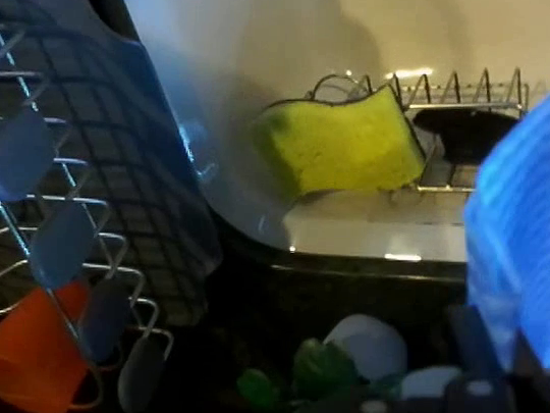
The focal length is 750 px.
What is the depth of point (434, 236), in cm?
54.2
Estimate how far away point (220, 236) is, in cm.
54.5
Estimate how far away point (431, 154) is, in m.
0.558
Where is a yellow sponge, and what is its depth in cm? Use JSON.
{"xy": [331, 144], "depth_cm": 53.8}
